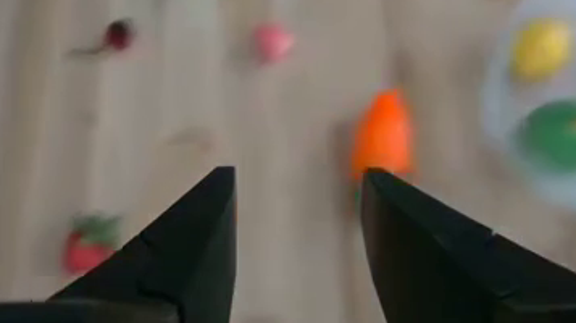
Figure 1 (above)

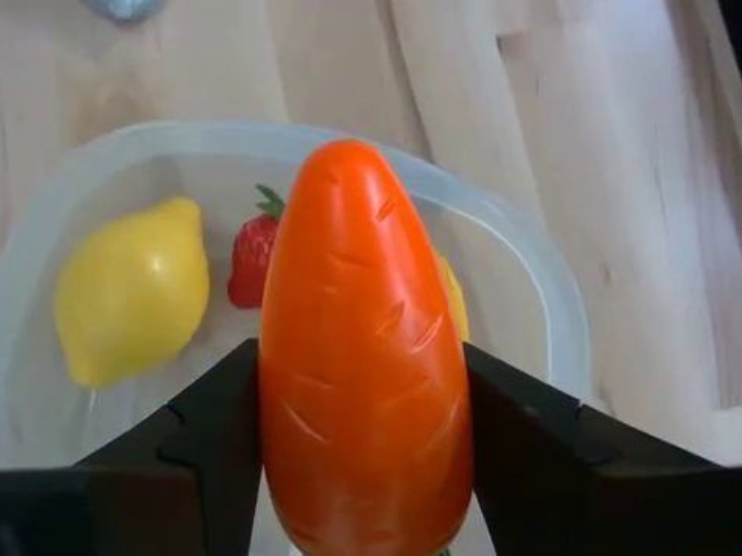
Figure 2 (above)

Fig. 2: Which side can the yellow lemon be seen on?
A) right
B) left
B)
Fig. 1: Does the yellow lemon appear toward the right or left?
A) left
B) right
B)
